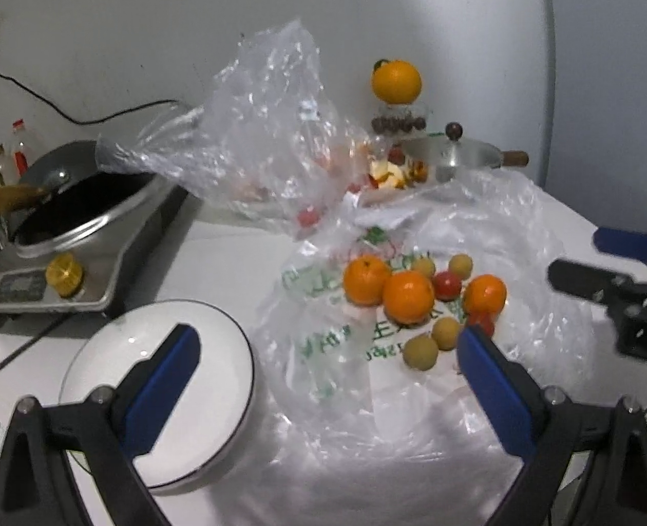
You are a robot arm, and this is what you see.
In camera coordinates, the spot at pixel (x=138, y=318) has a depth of 25.7 centimetres.
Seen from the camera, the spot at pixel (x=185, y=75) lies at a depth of 52.2 centimetres.
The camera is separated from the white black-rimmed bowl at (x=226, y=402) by 20.5 centimetres.
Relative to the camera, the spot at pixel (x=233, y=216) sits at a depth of 46.9 centimetres.
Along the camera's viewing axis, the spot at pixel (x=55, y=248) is 27.5 centimetres out.
